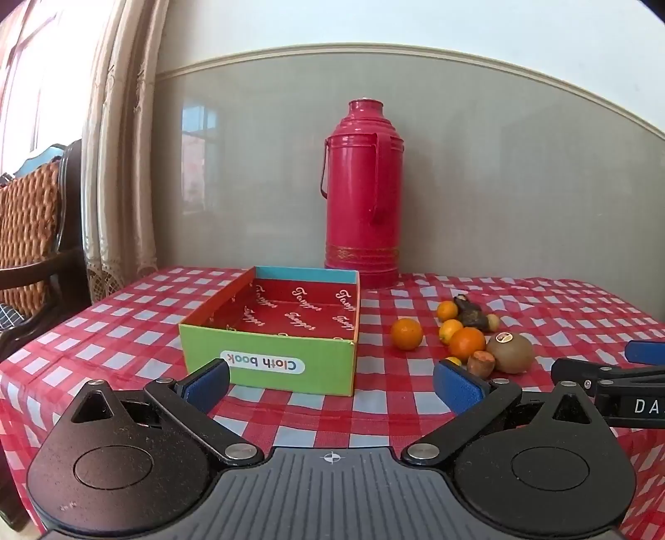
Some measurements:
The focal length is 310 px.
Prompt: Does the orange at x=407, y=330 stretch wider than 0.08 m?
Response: no

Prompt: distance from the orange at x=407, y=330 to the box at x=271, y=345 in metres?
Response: roughly 0.158 m

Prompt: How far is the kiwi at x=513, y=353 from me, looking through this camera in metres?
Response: Looks like 0.272 m.

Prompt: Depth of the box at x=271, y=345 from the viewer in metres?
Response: That's 0.248 m.

